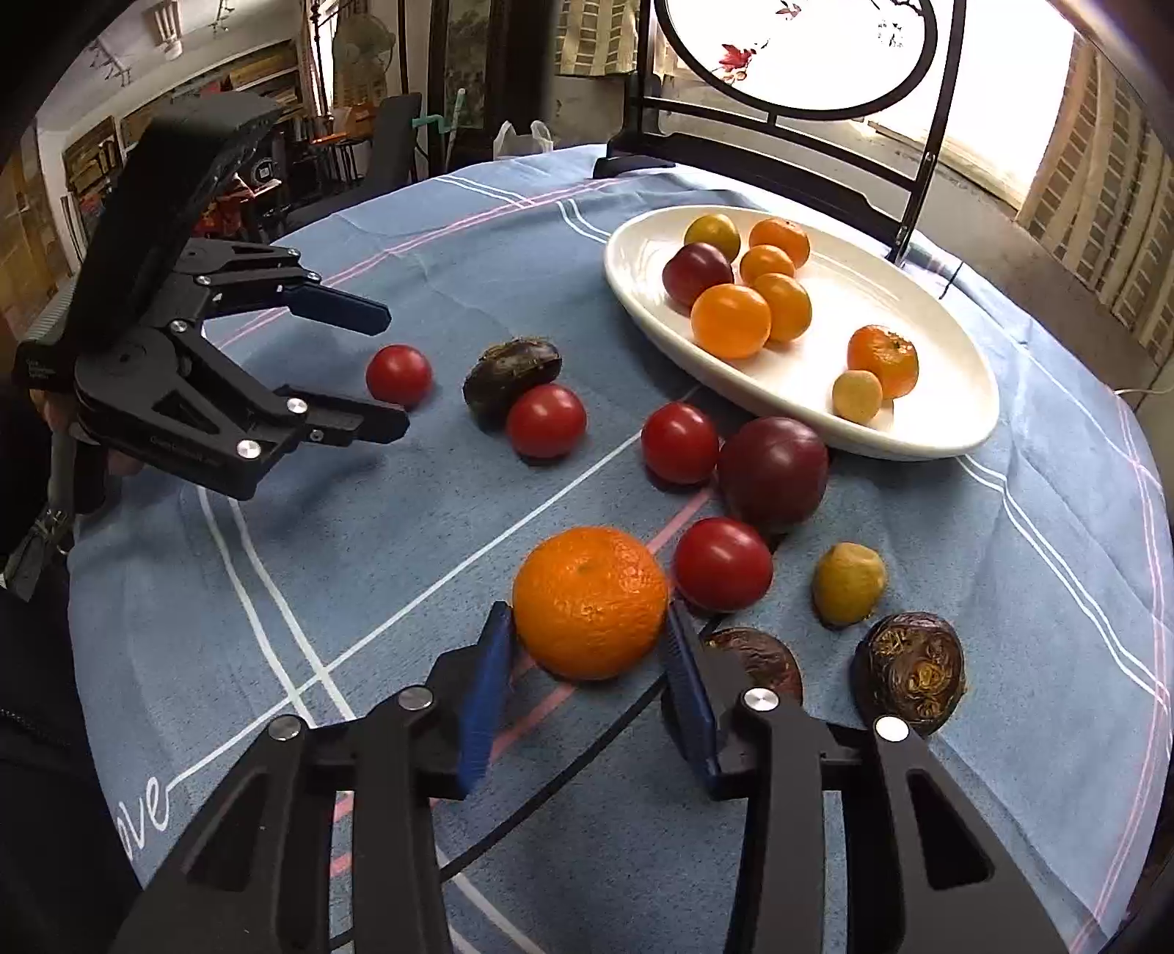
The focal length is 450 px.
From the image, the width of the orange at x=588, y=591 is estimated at 4.1 cm.
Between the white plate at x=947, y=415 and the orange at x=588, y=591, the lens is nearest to the orange.
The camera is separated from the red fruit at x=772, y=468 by 14.0 cm.
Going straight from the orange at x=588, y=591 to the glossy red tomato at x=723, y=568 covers 4.3 cm.
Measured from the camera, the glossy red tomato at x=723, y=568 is 12.8 cm away.
